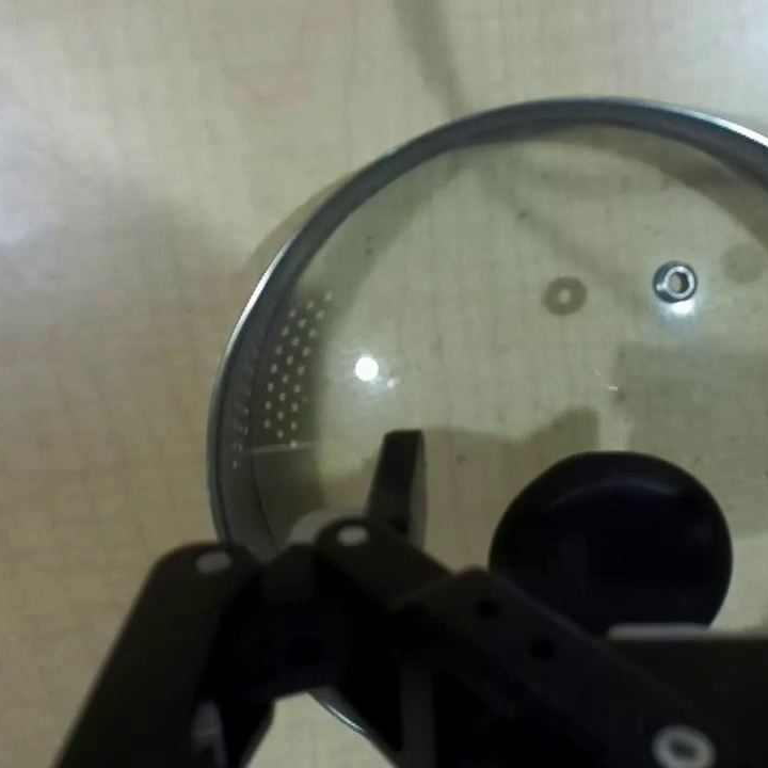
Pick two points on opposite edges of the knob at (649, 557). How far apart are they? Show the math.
Real span ≈ 5.0 cm
Opposite edges: (528, 485), (723, 602)
Span in pixels = √((723 − 528)² + (602 − 485)²) = 227 px
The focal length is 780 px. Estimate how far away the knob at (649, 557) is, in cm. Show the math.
Depth = focal length × real span / span in pixels = 780 × 5.0 / 227 = 17.2 cm
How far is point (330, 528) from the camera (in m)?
0.114
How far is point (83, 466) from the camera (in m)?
0.246
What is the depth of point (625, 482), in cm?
16.5
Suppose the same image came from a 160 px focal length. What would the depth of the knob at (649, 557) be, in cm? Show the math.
Depth = focal length × real span / span in pixels = 160 × 5.0 / 227 = 3.5 cm
